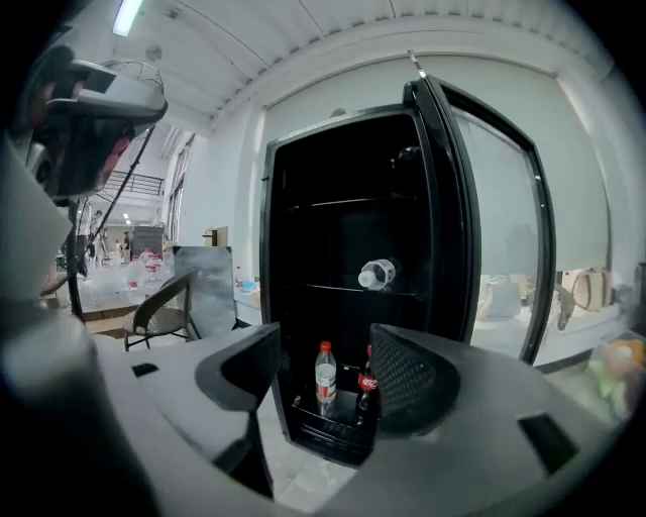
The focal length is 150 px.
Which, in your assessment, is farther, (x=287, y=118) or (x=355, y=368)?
(x=287, y=118)

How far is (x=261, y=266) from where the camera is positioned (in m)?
0.347

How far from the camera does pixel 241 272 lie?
139.6cm

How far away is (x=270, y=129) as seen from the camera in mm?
1419

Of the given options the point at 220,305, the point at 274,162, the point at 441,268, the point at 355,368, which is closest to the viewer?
the point at 441,268

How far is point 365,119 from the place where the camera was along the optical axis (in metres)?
0.237

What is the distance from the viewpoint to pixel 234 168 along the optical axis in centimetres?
137.1

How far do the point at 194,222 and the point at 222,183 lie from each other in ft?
3.011

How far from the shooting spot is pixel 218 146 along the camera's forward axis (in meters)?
1.612

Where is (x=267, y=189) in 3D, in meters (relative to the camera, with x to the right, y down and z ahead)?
(-0.138, -0.161, 0.340)

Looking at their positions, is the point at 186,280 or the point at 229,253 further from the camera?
the point at 229,253

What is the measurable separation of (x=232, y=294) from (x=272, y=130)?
1842 mm

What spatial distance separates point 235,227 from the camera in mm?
1357

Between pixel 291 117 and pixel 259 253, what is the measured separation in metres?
1.756

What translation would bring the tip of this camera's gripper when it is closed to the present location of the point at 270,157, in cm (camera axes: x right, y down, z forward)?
(-13.6, -31.0, 23.6)

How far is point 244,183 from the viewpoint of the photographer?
140.7 centimetres

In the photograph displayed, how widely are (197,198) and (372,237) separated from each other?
2590mm

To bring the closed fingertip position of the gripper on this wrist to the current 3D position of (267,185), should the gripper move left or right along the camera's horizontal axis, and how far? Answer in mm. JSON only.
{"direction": "left", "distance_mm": 133}

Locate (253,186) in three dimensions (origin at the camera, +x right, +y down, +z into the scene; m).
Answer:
(-0.787, -0.768, 1.508)

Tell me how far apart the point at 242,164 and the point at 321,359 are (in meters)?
1.826

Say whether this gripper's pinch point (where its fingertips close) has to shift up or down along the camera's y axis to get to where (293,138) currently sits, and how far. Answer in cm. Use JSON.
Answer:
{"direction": "up", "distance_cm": 34.0}

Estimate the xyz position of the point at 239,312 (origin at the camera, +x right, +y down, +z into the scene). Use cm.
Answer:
(-84.9, 56.7, 134.8)

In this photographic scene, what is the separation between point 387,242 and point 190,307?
3.490 feet

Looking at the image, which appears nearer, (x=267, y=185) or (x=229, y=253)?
(x=267, y=185)

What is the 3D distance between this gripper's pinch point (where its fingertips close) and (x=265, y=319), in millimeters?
299

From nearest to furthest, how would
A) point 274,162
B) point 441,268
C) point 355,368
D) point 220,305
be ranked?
1. point 441,268
2. point 274,162
3. point 355,368
4. point 220,305

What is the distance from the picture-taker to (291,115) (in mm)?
1280
